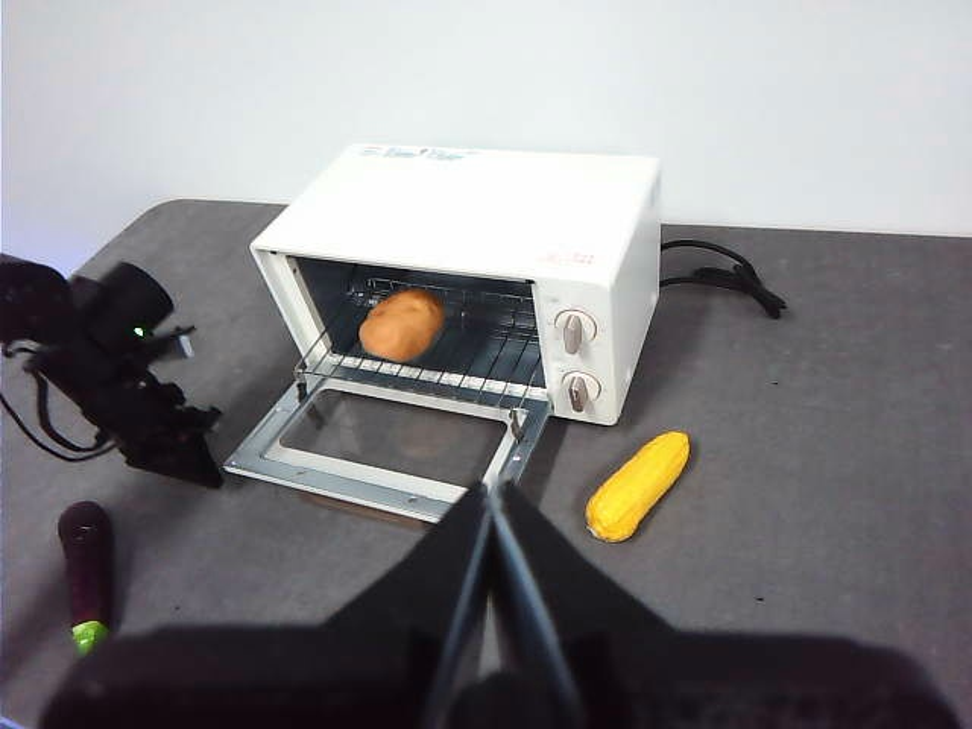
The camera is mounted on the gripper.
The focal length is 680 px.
What would you say the width of the brownish-orange potato is? Report lengths in millimeters. Answer in a sentence.

The real width of the brownish-orange potato is roughly 85 mm.

How far back from the lens is the dark purple eggplant? Report lengths in millimeters. Answer in a sentence.

The dark purple eggplant appears at a camera distance of 626 mm.

How far does the cream-white oven at column 471, row 190 sit from the brownish-orange potato at column 401, row 324? Report lengths in millimeters. Answer in a sentence.

Measured in 3D, the distance from the brownish-orange potato to the cream-white oven is 151 mm.

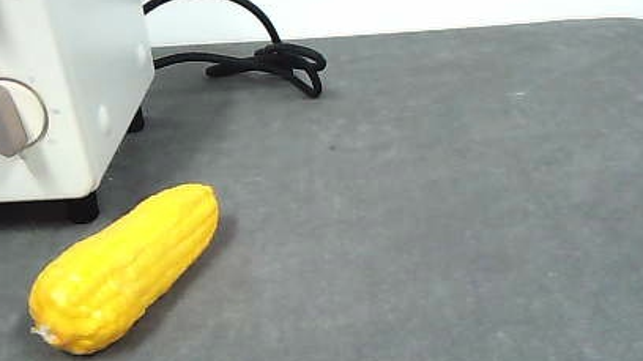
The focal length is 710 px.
What would you say the width of the bumpy yellow corn cob is? Report lengths in millimeters. Answer in a sentence.

The real width of the bumpy yellow corn cob is roughly 42 mm.

How far back from the lens is the bumpy yellow corn cob? Report lengths in millimeters. Answer in a sentence.

The bumpy yellow corn cob appears at a camera distance of 328 mm.

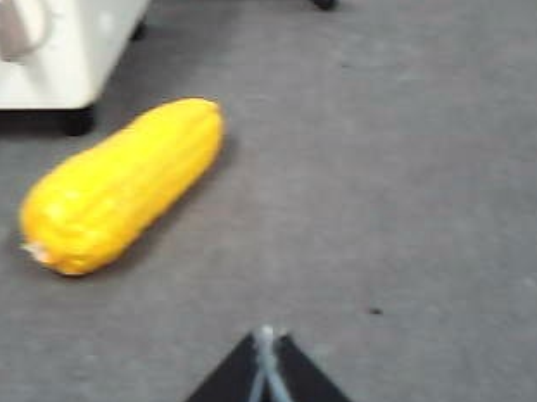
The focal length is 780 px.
What would you say the width of the corn cob is? Report lengths in millimeters. Answer in a sentence.

The real width of the corn cob is roughly 43 mm.

How far back from the lens is the corn cob? Report lengths in millimeters. Answer in a sentence.

The corn cob appears at a camera distance of 334 mm.

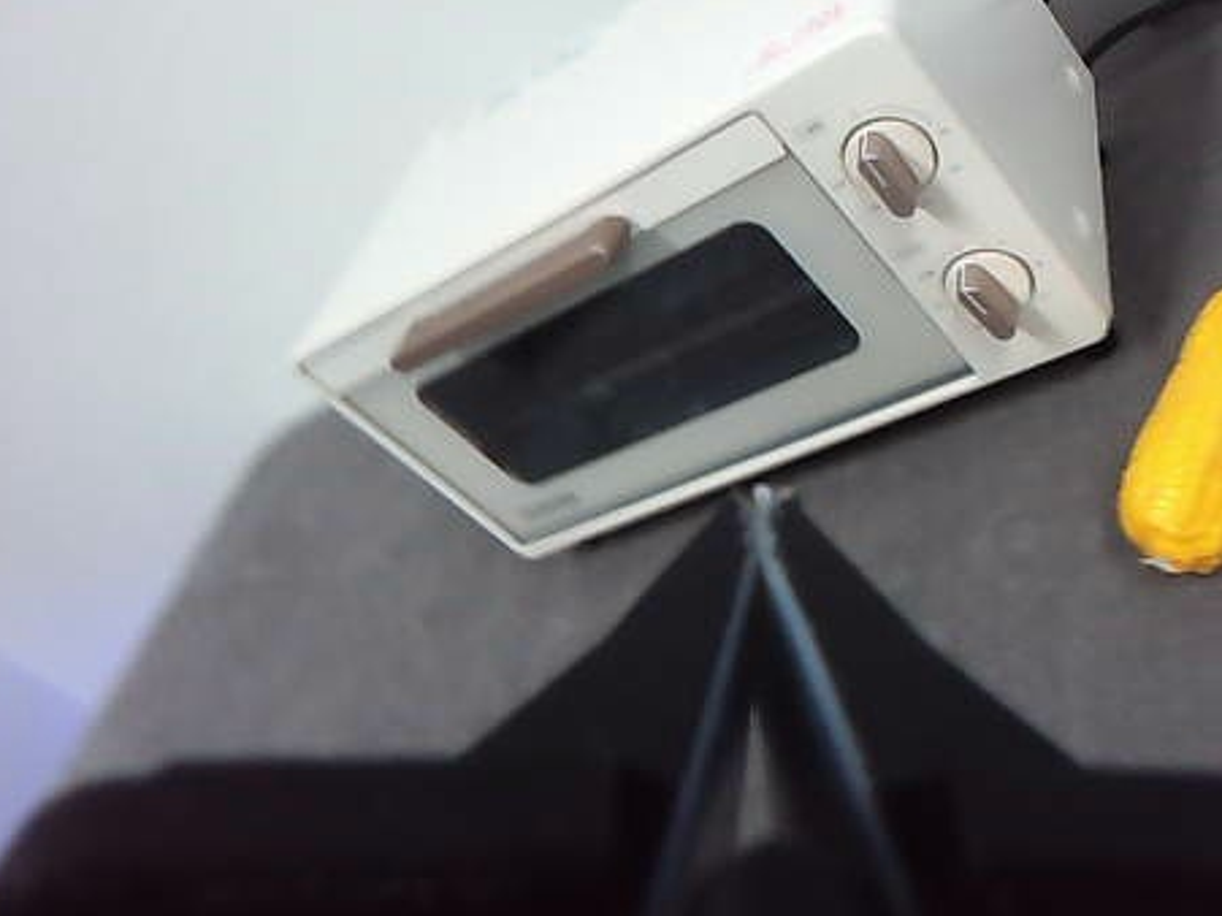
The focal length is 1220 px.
What would you say the width of the oven is? Report lengths in millimeters. Answer in a sentence.

The real width of the oven is roughly 249 mm.

How far back from the lens is the oven? Report lengths in millimeters. Answer in a sentence.

The oven appears at a camera distance of 515 mm.

